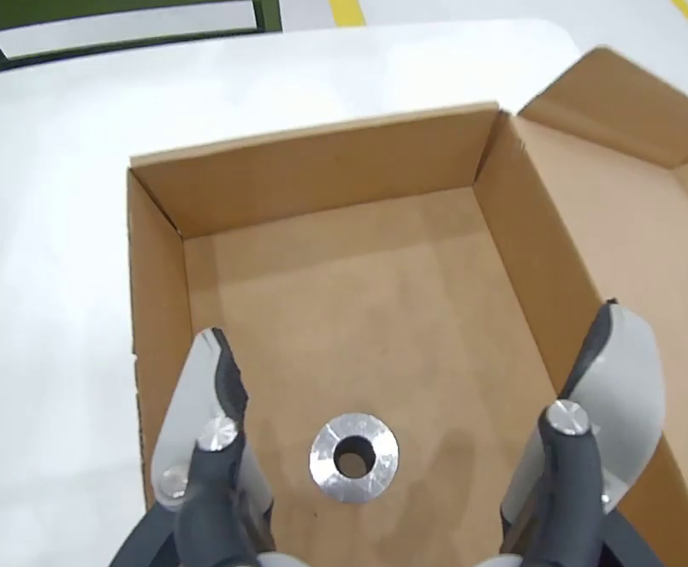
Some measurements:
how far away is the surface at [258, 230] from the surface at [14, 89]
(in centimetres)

The distance is about 24.8 cm.

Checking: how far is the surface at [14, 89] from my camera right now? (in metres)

0.357 m.

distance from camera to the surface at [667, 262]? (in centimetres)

Its depth is about 22.1 cm.

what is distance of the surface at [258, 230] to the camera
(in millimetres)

Depth: 282 mm.

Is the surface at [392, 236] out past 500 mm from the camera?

no

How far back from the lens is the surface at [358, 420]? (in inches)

7.0 in from the camera.

